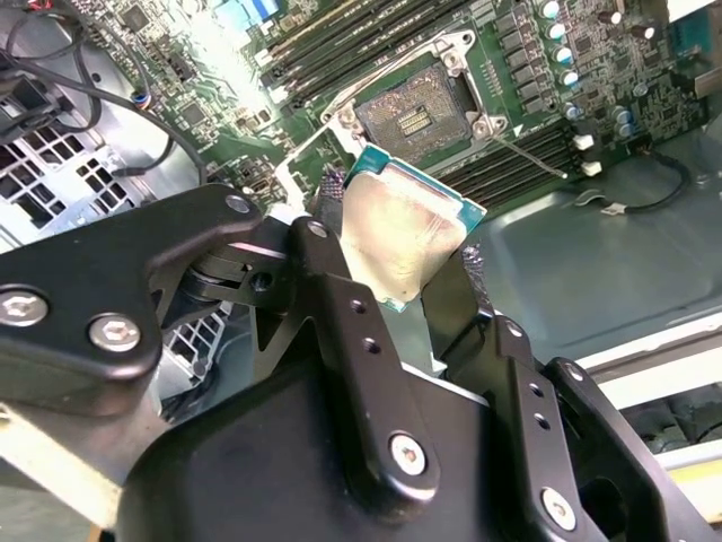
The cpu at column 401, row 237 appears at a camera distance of 13.9 centimetres.
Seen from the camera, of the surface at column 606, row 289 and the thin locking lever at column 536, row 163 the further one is the thin locking lever at column 536, row 163.
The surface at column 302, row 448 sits 6.3 centimetres from the camera.
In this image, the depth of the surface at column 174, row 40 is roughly 26.0 centimetres.
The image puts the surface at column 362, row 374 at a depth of 7.1 centimetres.
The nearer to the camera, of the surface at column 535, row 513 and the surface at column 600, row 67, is the surface at column 535, row 513.
